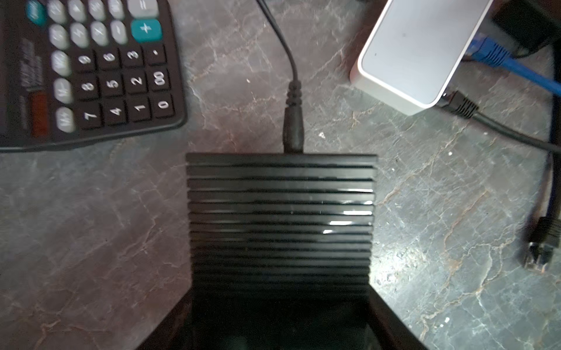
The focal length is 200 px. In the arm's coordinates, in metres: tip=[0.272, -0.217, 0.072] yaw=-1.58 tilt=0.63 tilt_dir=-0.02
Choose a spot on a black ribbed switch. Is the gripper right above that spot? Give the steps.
Black ribbed switch: pixel (279, 218)
Where the gripper would land: (276, 287)
Offset right in the image ≈ 0.001 m
Offset up in the image ≈ 0.032 m
Image right, in the arm's axes = (cos(yaw), sin(yaw)) = (cos(-1.58), sin(-1.58)) = (-0.009, -1.000)
Image up, in the arm's axes = (-sin(yaw), cos(yaw)) = (1.000, -0.009)
Move = offset right × image right + offset up × image up = 0.001 × (-0.009, -1.000) + 0.032 × (1.000, -0.009) = (0.032, -0.001) m
Goal = tip + move = (0.272, -0.217) + (0.032, -0.001) = (0.304, -0.218) m
Length of the move = √(0.032² + (-0.001)²) = 0.032 m
Lined up (within 0.02 m)? 0.032 ≥ 0.02, so no
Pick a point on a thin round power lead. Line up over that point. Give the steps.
Thin round power lead: pixel (293, 127)
Where the gripper would land: (276, 287)
Offset right in the image ≈ 0.006 m
Offset up in the image ≈ 0.064 m
Image right, in the arm's axes = (cos(yaw), sin(yaw)) = (cos(-1.58), sin(-1.58)) = (-0.009, -1.000)
Image up, in the arm's axes = (-sin(yaw), cos(yaw)) = (1.000, -0.009)
Move = offset right × image right + offset up × image up = 0.006 × (-0.009, -1.000) + 0.064 × (1.000, -0.009) = (0.064, -0.007) m
Goal = tip + move = (0.272, -0.217) + (0.064, -0.007) = (0.336, -0.224) m
Length of the move = √(0.064² + (-0.007)²) = 0.064 m
Lined up before moving (within 0.02 m)? 0.064 ≥ 0.02, so no
